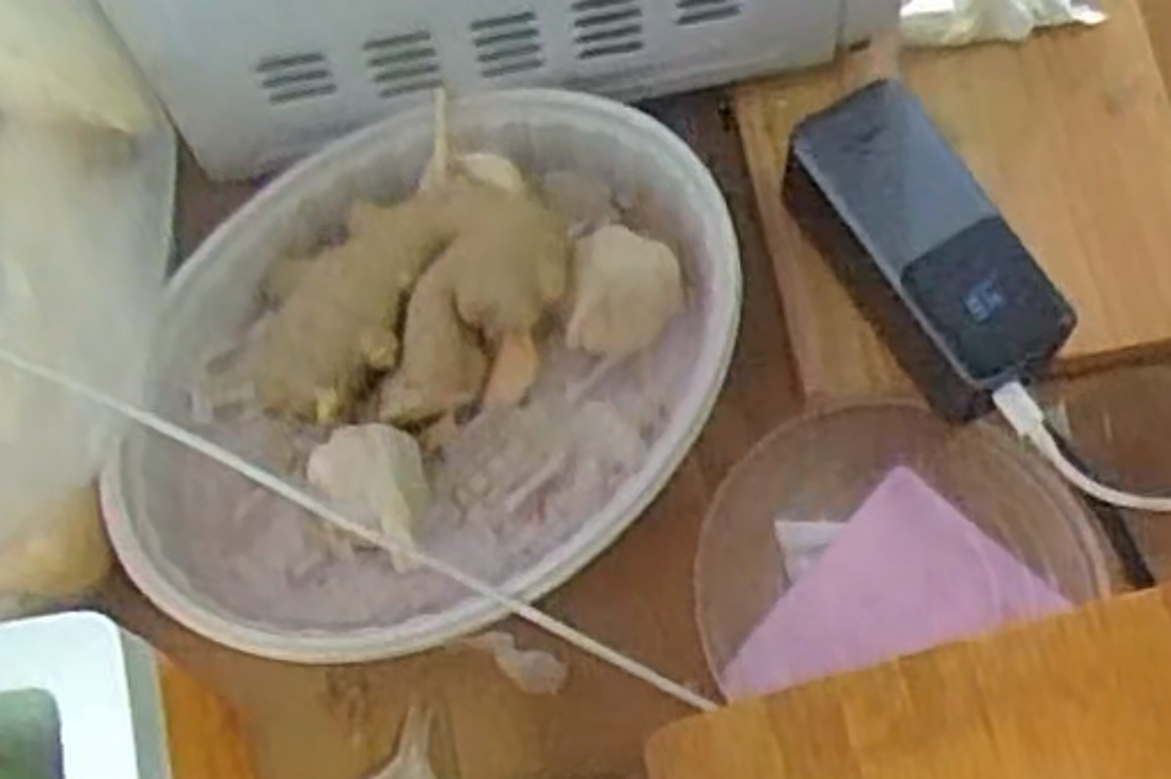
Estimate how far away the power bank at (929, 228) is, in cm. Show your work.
Edges: (825, 107), (1028, 384)
Physical span ≈ 13.9 cm
Apparent span = √((1028 - 825)² + (384 - 107)²) = 343 px
Focal length ≈ 1430 px
Depth = focal length × physical span / apparent span = 1430 × 13.9 / 343 = 58.0 cm
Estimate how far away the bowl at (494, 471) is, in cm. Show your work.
Edges: (147, 376), (726, 376)
Physical span ≈ 22.6 cm
Apparent span = 726 - 147 = 579 px
Depth = focal length × physical span / apparent span = 1430 × 22.6 / 579 = 55.8 cm
